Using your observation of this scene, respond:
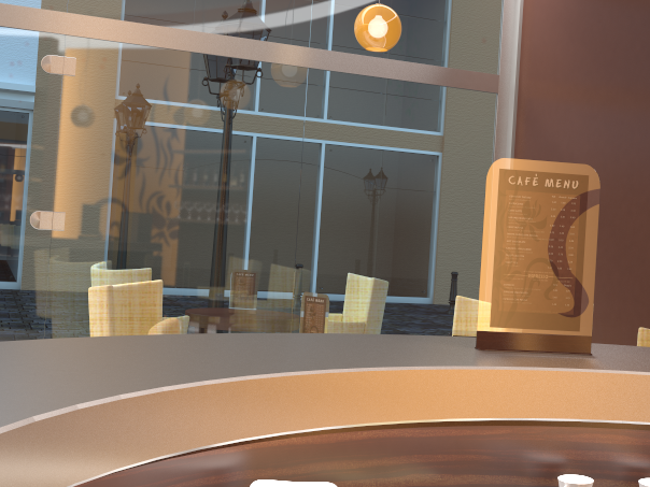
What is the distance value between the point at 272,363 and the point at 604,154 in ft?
16.3

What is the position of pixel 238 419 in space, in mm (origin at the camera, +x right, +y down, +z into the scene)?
(-130, 267, 1467)

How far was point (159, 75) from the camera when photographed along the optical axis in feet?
21.1

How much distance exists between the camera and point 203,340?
1917 mm

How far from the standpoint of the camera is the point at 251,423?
1.49 metres

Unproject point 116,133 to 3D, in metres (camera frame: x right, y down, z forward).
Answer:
(-1.36, -0.72, 6.36)

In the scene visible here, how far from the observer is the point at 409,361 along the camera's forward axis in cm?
176

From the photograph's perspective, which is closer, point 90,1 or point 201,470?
point 201,470

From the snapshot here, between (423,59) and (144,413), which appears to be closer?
(144,413)

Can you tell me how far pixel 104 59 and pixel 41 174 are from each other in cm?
85

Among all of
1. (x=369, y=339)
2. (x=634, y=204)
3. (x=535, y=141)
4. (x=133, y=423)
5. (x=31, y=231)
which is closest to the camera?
(x=133, y=423)

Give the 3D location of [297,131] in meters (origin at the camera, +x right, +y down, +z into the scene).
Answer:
(-0.19, -0.79, 6.77)

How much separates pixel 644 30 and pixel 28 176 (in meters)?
3.98

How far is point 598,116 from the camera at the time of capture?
6.22m

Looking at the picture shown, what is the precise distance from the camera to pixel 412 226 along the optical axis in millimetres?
7082

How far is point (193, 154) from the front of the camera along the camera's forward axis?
6529mm

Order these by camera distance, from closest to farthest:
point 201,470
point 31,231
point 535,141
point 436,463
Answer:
point 201,470
point 436,463
point 31,231
point 535,141

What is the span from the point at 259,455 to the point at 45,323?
4.82 meters

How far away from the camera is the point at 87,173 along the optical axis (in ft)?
20.7

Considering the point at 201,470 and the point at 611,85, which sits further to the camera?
the point at 611,85

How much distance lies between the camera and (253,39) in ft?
21.8

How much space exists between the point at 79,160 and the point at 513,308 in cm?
474

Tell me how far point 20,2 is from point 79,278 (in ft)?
5.88
